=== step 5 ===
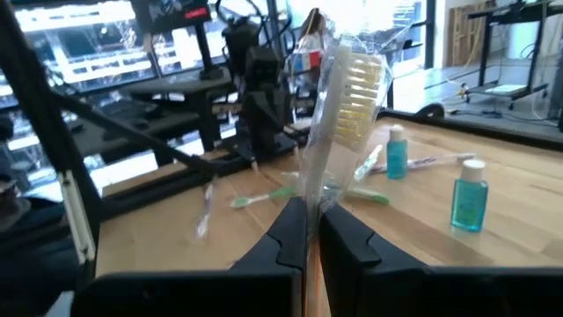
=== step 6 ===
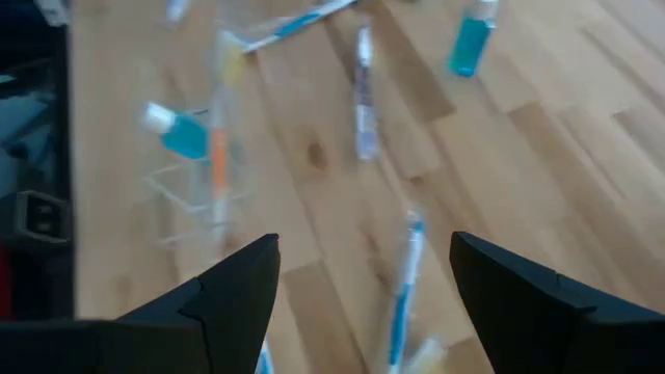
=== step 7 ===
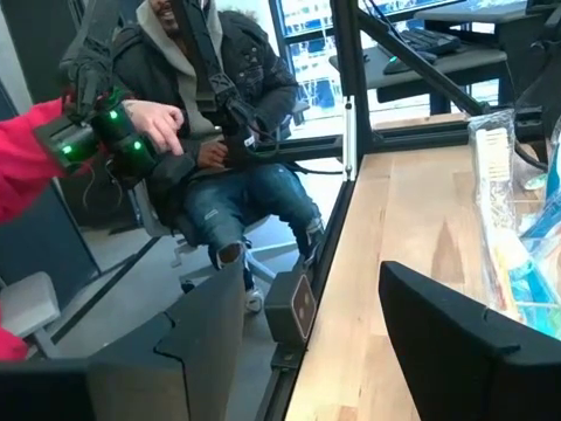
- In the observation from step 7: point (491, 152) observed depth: 21.9 centimeters
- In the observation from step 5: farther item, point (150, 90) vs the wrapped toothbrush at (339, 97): point (150, 90)
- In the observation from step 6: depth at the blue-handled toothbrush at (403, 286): 27.8 centimeters
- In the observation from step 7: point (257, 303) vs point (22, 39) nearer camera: point (257, 303)
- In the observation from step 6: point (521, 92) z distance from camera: 34.7 centimeters
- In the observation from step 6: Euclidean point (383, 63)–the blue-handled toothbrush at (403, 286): 24.3 centimeters
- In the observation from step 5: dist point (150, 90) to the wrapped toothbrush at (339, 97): 108.8 centimeters
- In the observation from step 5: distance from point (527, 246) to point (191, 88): 89.2 centimeters
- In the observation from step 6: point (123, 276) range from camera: 30.3 centimeters
